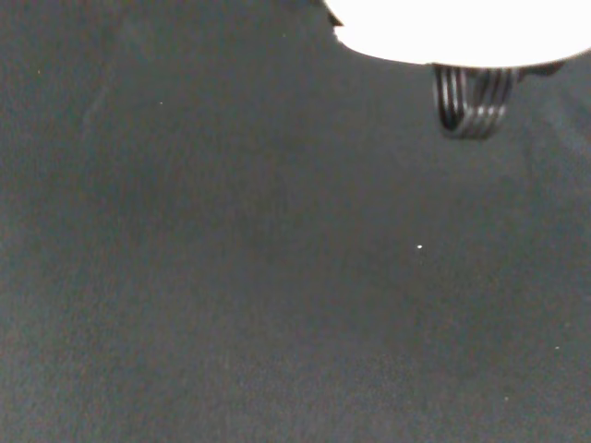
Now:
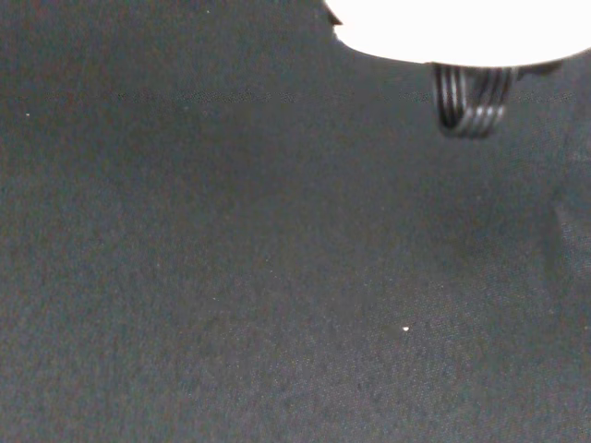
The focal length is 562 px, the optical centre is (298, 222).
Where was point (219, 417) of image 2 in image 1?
[284, 310]
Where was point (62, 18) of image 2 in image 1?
[187, 41]
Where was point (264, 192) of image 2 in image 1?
[319, 153]
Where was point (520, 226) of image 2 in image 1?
[502, 175]
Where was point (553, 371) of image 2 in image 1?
[530, 279]
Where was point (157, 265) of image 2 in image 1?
[243, 203]
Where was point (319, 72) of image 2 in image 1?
[359, 72]
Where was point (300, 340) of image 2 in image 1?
[343, 256]
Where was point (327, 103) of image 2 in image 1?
[364, 93]
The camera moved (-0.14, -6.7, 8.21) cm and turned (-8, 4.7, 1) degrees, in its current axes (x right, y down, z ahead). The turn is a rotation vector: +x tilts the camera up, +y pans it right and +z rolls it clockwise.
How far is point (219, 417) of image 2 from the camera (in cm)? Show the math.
Same point in image 1: (284, 310)
Lens distortion: small
With the camera's turn undone = (284, 310) rotated by (8, -4.7, -1) degrees = (239, 232)
Shift in y = 232 - 417 = -185 px
Pixels from centre = 232 - 222 = 10 px
Depth = (focal length × move down - pixels from centre × move ahead) / shift = (562 × (-6.7) - 10 × 8.21) / (-185) = (-3765.4 - 82.1) / (-185) = -3847.5 / (-185) = 20.8 cm
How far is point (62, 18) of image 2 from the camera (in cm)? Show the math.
Same point in image 1: (187, 41)
Lens distortion: small
With the camera's turn undone = (187, 41) rotated by (8, -4.7, -1) degrees = (126, -53)
Shift in y = -53 - 18 = -71 px
Pixels from centre = -53 - 222 = -275 px
Depth = (focal length × move down - pixels from centre × move ahead) / shift = (562 × (-6.7) - (-275) × 8.21) / (-71) = (-3765.4 - (-2257.75)) / (-71) = -1507.65 / (-71) = 21.2 cm
